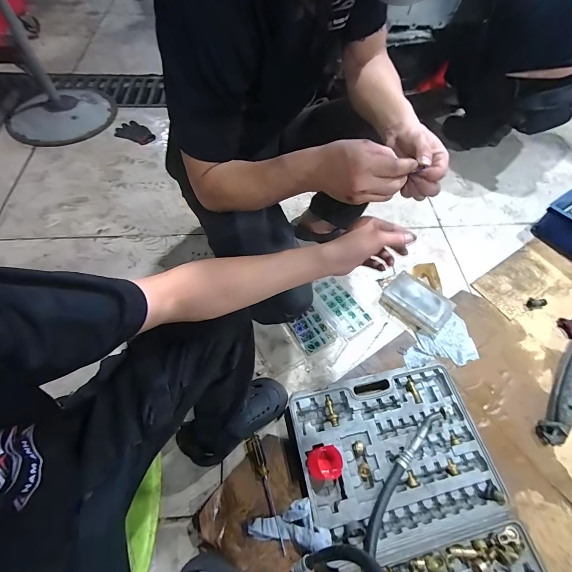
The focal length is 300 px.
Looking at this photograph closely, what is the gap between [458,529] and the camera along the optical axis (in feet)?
2.143

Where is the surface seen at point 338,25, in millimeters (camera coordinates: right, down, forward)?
(93, -463, 531)

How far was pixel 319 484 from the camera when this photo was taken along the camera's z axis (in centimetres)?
68.3

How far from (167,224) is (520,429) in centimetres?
127.8

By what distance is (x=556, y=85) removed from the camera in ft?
3.517

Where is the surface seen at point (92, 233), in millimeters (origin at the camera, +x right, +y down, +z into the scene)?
(-701, -190, 1083)

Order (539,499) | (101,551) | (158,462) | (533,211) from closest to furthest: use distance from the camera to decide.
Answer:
(101,551)
(158,462)
(539,499)
(533,211)

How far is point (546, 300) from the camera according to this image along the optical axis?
1.014 m

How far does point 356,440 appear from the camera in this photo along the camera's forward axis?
0.736 meters

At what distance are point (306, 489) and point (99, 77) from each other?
6.746 feet

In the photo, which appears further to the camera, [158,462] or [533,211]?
[533,211]

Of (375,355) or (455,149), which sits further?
(455,149)

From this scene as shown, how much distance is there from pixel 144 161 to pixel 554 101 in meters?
1.613

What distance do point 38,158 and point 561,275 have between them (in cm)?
209.2

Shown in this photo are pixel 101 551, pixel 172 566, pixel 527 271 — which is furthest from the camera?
pixel 527 271

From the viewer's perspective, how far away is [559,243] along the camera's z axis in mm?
1115

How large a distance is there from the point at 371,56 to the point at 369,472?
902 millimetres

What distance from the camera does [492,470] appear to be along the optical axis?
0.713 m

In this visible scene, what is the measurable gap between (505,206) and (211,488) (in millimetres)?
1445

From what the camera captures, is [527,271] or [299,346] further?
[527,271]

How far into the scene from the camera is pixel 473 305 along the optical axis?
98.9 centimetres

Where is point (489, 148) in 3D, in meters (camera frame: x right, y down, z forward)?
(0.962, -0.652, 1.415)

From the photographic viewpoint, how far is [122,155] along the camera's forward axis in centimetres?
131.7
